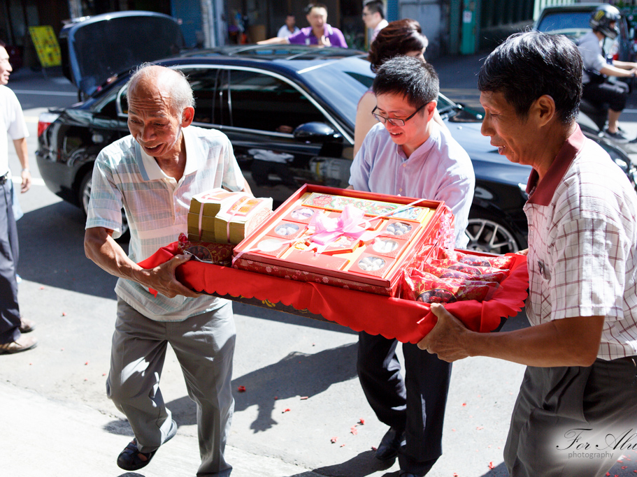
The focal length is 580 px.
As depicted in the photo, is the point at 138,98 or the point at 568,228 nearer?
the point at 568,228

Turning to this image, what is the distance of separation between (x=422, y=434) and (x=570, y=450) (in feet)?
2.91

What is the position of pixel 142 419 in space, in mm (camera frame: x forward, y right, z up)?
(2688, -820, -843)

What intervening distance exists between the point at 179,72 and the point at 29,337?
2.60 meters

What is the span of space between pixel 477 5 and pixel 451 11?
1048 mm

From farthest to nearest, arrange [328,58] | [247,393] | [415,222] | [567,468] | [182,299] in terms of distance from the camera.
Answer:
[328,58], [247,393], [182,299], [415,222], [567,468]

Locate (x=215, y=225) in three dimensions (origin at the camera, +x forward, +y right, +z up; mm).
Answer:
(2107, -375, 49)

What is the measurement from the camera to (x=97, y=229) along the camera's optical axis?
2.41m

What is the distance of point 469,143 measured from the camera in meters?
4.52

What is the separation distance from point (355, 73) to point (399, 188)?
109 inches

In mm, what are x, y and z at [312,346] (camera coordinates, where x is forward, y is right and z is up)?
(4040, -39, -761)

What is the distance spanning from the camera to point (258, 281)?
1.96 metres

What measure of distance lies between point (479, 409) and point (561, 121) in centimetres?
217

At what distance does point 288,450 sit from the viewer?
9.94ft

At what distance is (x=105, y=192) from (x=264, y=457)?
1.57m

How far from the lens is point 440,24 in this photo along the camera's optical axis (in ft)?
66.7

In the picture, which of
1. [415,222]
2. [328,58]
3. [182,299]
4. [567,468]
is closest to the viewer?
[567,468]

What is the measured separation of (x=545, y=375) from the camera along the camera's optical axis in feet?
5.81

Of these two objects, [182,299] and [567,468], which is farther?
[182,299]

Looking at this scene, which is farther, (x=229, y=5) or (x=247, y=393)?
(x=229, y=5)

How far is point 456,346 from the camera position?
65.7 inches

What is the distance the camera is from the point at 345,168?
4.43m

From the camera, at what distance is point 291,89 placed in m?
4.75
